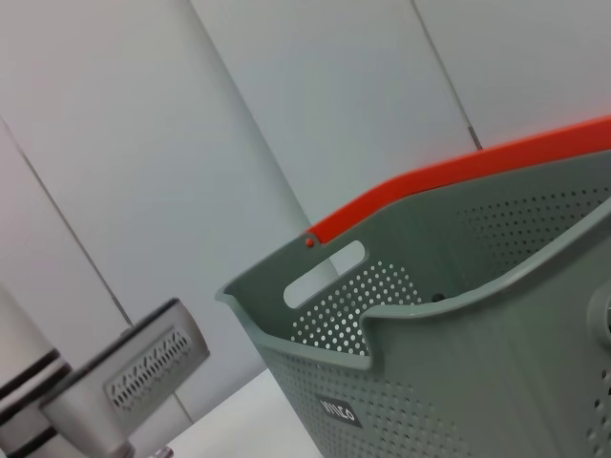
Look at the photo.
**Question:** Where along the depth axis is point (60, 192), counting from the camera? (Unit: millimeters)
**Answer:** 770 mm

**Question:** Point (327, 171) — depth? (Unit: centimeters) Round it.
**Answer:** 77 cm

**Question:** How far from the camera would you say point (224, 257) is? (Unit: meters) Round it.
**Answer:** 0.86 m

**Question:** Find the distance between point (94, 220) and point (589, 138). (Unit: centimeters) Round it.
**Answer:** 61 cm

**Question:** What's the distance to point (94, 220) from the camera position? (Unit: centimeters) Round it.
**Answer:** 79 cm

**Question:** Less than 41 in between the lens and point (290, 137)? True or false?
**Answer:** true

